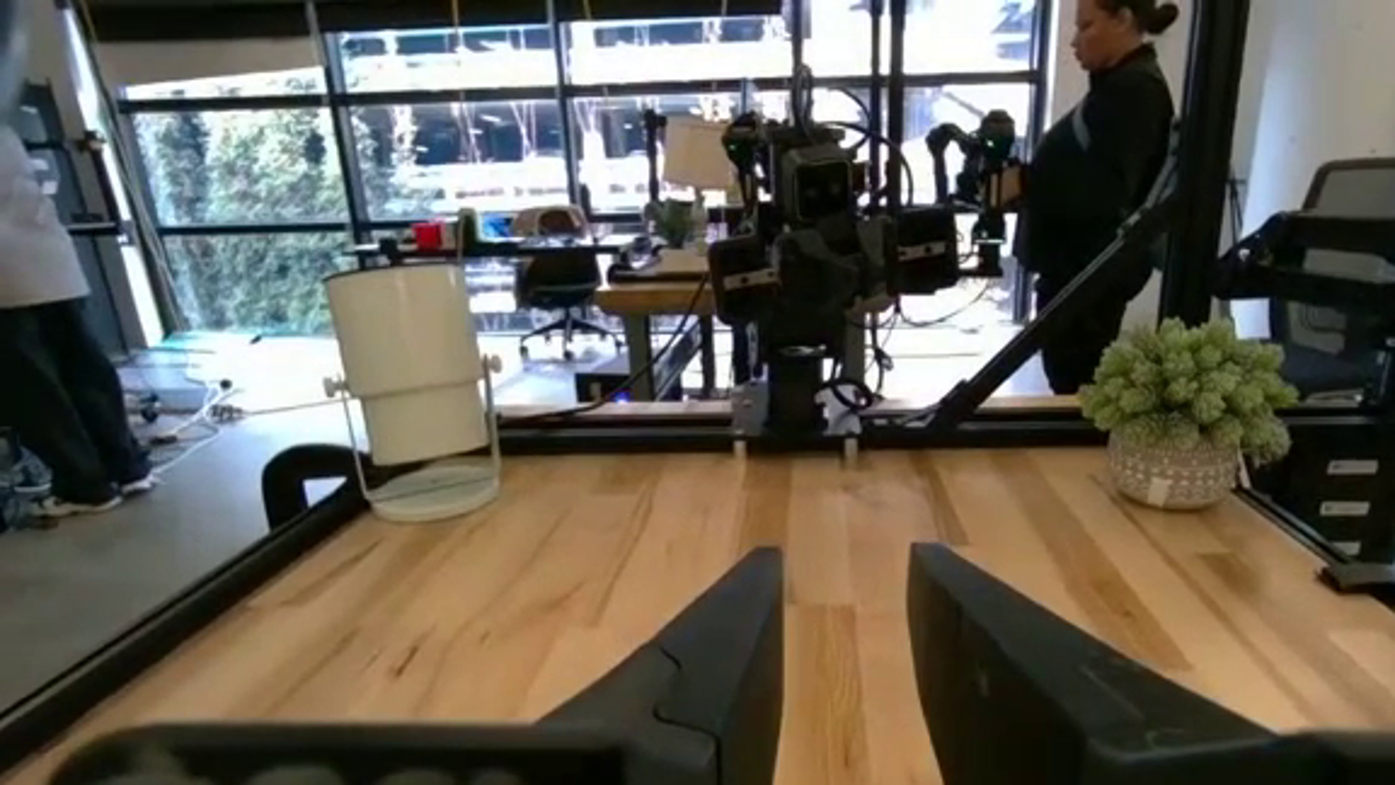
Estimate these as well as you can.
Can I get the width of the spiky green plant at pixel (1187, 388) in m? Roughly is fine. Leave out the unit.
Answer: 0.09
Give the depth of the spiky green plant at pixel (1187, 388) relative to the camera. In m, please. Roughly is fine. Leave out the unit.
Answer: 0.56
